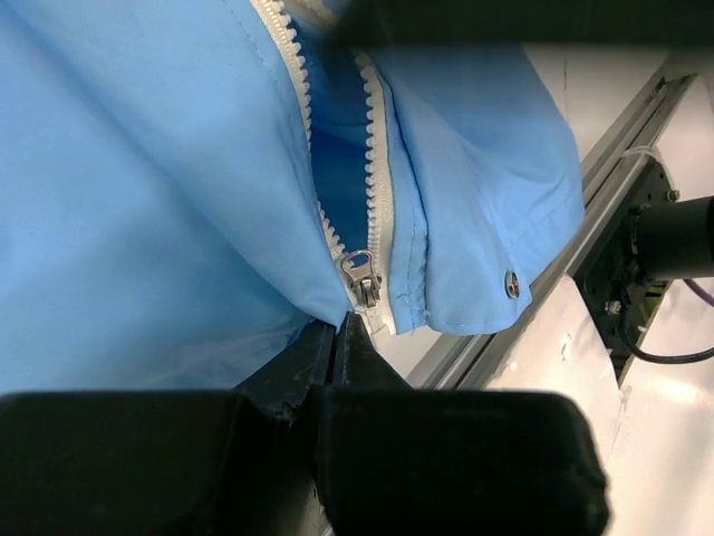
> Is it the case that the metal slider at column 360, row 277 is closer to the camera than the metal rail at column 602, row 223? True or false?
true
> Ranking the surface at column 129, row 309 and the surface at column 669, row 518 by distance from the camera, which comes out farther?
The surface at column 669, row 518, I'd say.
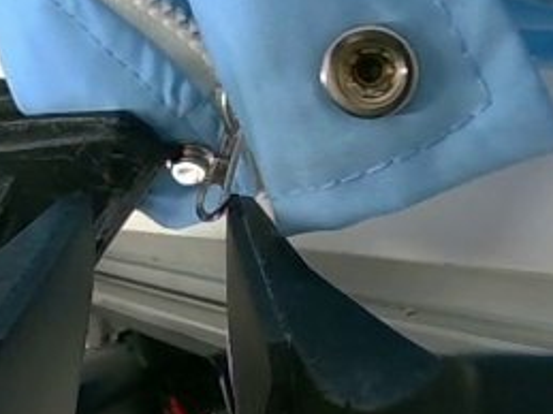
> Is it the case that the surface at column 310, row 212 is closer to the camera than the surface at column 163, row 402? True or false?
true
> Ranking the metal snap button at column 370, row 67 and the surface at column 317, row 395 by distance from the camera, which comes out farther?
The metal snap button at column 370, row 67, I'd say.
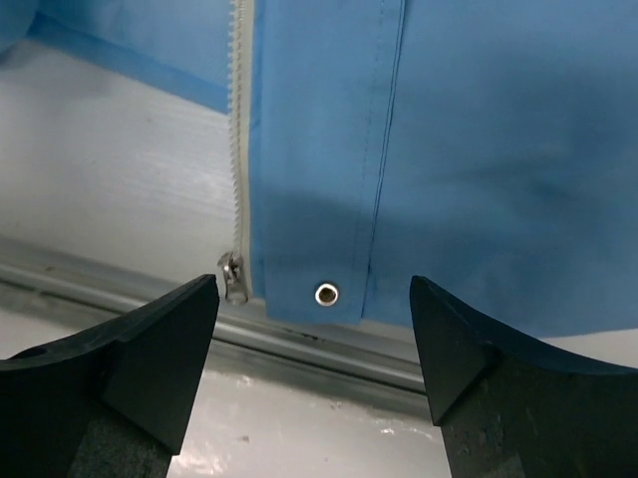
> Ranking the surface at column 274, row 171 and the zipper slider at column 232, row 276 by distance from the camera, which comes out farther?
The zipper slider at column 232, row 276, I'd say.
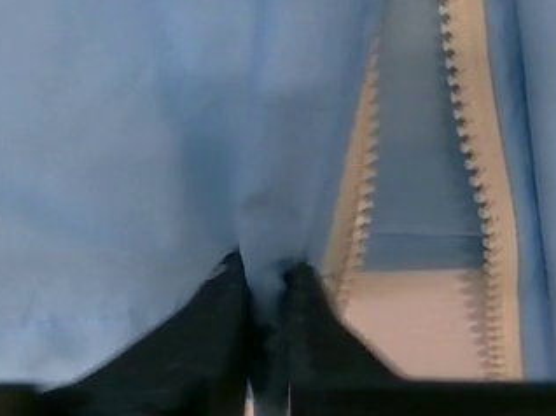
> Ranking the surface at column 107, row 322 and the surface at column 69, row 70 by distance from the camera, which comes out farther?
The surface at column 107, row 322, I'd say.
